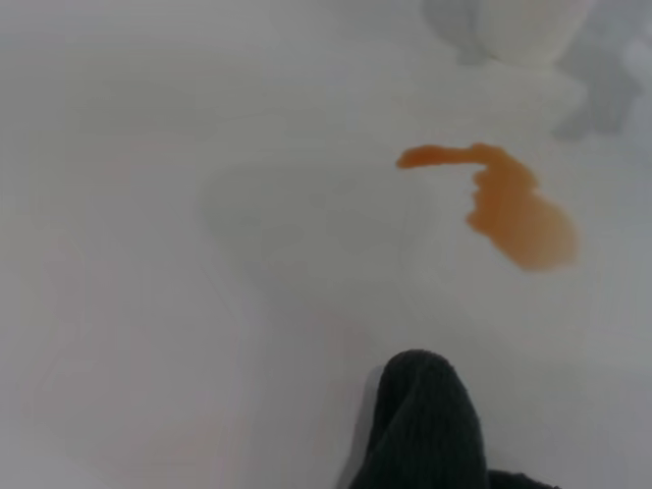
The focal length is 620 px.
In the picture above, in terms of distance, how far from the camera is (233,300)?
0.243 meters

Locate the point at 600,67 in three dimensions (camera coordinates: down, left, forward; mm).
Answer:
(-105, -164, 365)

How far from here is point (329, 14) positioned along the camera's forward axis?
1.177ft

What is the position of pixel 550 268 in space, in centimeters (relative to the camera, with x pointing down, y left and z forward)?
(0.9, -10.1, 27.3)

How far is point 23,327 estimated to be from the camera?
22.5cm

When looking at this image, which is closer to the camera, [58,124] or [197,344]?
[197,344]

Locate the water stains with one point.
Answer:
(510, 208)

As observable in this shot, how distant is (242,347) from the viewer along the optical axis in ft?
0.760

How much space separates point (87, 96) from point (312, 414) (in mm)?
185

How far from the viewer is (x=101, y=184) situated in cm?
26.7

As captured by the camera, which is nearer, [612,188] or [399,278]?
[399,278]

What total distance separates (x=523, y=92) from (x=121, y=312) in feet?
0.792

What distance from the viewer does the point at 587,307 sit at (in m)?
0.264

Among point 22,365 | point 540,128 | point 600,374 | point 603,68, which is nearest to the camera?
point 22,365

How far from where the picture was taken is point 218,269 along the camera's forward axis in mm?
250

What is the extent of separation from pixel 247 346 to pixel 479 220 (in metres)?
0.123

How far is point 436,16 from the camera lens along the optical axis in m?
0.372

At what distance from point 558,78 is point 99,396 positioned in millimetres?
292
